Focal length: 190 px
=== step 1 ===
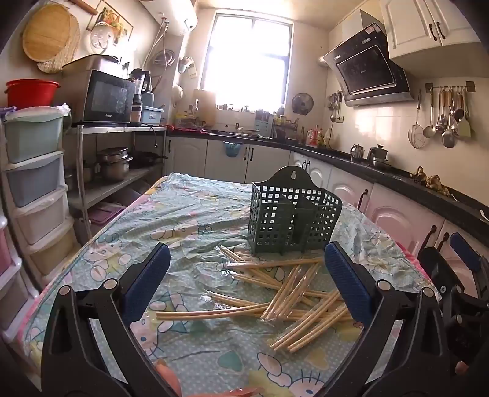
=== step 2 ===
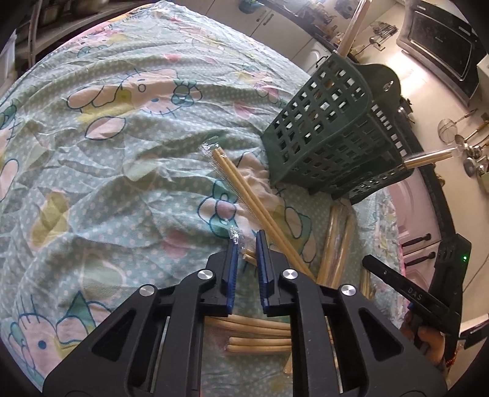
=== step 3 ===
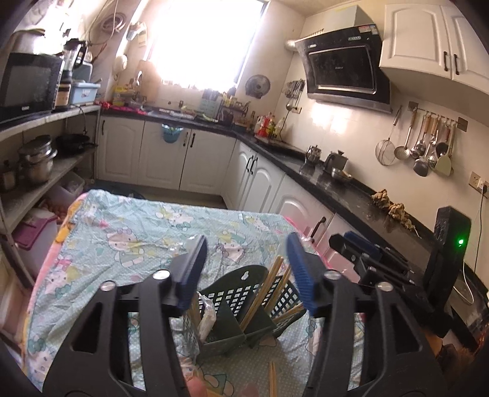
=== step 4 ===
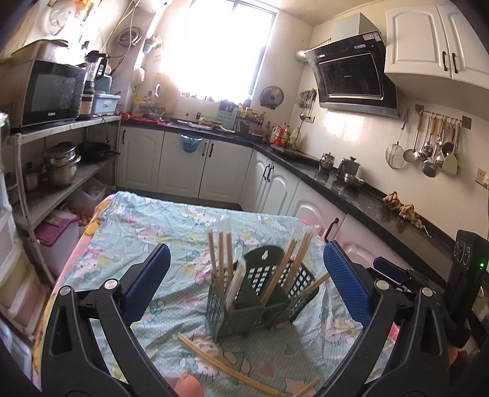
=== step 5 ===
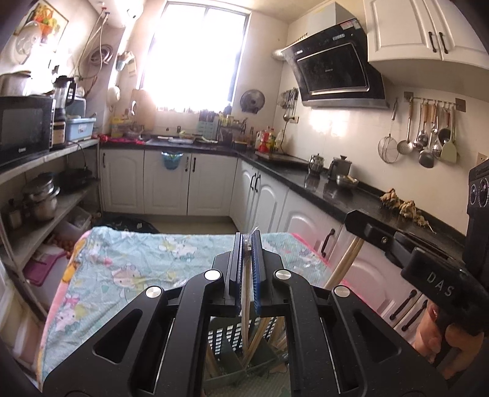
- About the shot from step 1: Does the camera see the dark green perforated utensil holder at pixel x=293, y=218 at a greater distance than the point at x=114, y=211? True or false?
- false
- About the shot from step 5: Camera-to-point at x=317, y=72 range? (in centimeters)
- 115.2 cm from the camera.
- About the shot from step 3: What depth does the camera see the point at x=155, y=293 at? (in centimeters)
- It's roughly 6.4 cm from the lens.
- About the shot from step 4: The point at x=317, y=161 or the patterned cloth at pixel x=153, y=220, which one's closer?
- It's the patterned cloth at pixel x=153, y=220.
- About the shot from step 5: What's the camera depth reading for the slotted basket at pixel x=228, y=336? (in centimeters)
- Looks like 22.1 cm.
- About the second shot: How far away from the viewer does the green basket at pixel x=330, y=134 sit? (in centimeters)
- It's about 12.0 cm away.
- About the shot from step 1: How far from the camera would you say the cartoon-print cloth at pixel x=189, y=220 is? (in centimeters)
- Maybe 42.5 cm.
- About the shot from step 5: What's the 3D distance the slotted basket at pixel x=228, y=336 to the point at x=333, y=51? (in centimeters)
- They're about 146.9 cm apart.
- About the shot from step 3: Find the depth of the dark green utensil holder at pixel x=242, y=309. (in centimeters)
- Approximately 27.0 cm.
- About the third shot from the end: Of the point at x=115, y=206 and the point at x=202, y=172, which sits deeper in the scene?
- That's the point at x=202, y=172.
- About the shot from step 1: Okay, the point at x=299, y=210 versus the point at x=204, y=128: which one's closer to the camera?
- The point at x=299, y=210 sits closer.
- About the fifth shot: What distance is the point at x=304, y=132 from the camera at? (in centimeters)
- Around 166.2 cm.
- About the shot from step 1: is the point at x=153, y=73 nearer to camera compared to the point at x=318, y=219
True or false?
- false
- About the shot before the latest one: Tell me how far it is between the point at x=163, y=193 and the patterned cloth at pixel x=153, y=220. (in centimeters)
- roughly 127.2 cm
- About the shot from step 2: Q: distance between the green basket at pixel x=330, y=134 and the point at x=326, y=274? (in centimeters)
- That's roughly 11.8 cm.
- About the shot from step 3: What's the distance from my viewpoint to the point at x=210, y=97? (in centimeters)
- Looks like 186.2 cm.
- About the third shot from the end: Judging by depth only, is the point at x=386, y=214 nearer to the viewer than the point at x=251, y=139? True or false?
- true
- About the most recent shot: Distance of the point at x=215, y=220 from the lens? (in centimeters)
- Around 178.3 cm.
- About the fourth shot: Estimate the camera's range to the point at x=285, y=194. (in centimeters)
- I'd estimate 112.9 cm.
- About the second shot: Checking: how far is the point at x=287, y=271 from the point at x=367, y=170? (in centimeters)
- It's about 16.1 cm.
